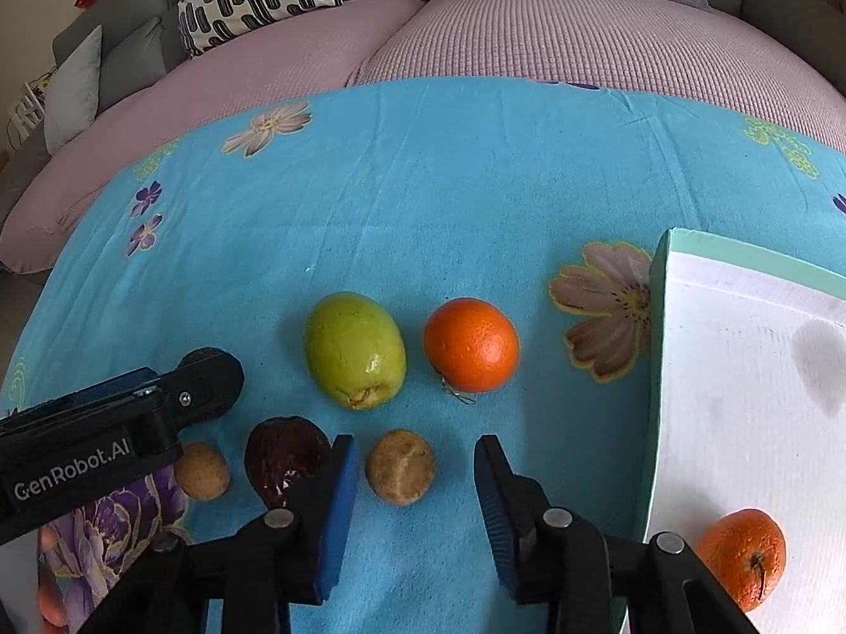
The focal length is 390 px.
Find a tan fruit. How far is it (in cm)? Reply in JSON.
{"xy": [400, 467], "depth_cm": 12.5}
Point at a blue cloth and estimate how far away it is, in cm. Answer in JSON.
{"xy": [446, 198], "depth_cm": 19.9}
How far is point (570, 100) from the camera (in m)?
0.22
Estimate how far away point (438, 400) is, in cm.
15.1
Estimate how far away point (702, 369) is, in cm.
12.6
